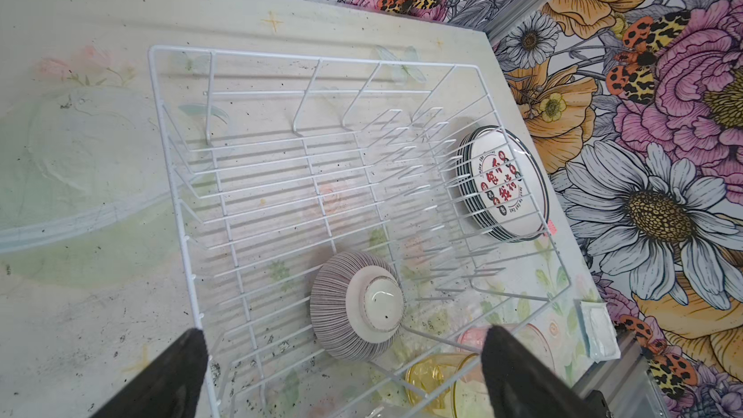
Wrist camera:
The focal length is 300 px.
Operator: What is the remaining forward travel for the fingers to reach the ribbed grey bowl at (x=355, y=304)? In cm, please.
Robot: 15.2 centimetres.
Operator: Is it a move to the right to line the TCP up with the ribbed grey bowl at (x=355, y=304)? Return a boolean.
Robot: True
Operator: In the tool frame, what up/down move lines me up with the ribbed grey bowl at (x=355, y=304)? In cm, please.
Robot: 15.4 centimetres down.
